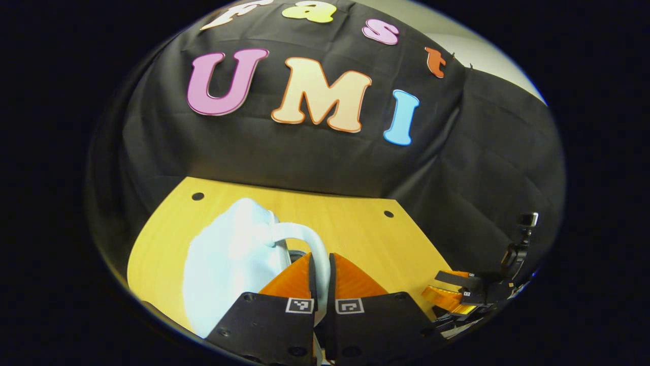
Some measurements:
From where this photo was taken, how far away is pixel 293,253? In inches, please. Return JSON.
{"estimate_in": 13.4}
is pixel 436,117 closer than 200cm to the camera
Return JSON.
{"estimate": true}
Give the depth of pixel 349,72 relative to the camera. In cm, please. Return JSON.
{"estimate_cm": 46.2}
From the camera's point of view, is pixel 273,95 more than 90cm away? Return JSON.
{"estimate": false}
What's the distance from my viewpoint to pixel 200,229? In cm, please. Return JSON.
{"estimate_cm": 38.0}
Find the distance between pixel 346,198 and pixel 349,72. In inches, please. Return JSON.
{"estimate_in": 24.7}
